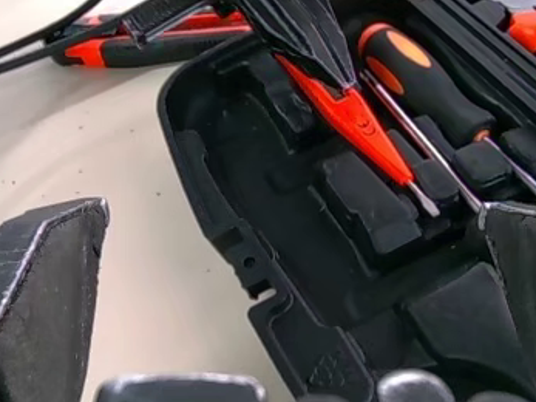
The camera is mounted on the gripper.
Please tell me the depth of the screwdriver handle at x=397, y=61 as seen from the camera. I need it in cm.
about 28.0 centimeters
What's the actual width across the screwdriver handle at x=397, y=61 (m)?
about 0.023 meters
